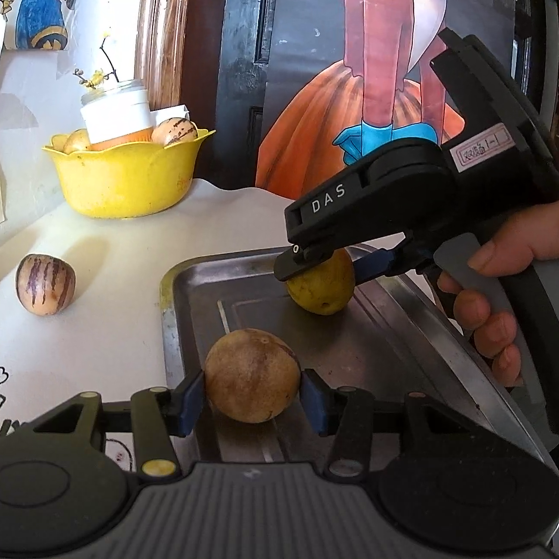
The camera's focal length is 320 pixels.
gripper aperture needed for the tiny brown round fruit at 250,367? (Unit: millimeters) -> I'd estimate 43 millimeters.
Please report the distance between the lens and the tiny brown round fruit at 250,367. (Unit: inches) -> It's roughly 5.2 inches from the lens.
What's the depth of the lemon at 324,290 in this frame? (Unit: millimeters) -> It's 209 millimeters away.
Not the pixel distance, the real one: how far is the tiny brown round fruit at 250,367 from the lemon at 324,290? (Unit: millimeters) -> Around 98 millimeters.
